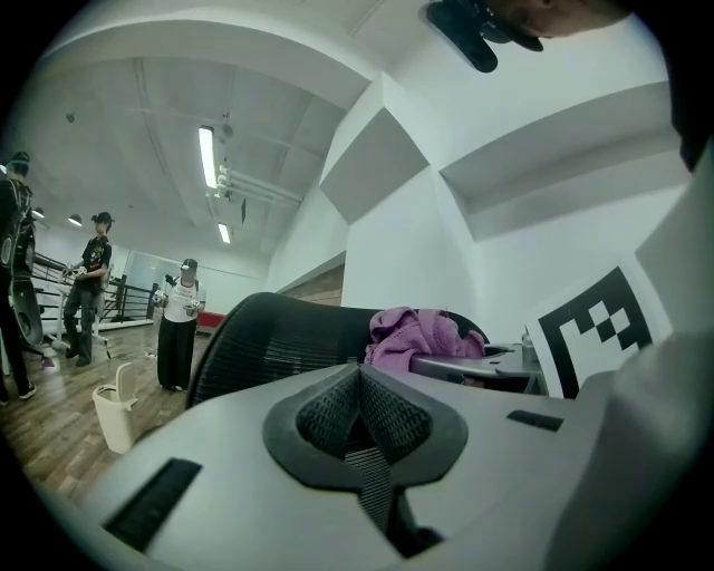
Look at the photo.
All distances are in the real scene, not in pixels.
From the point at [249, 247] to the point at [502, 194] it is 17.6 ft.
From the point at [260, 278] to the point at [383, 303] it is 16.0 ft.
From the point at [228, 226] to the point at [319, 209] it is 11.4 ft.
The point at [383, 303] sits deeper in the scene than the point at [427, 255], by 0.3 ft.
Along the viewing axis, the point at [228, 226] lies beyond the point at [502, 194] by 9.9 ft.
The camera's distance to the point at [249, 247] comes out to 14.1 ft.
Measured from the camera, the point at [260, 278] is 14.5 ft away.
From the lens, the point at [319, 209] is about 4.8 ft away.
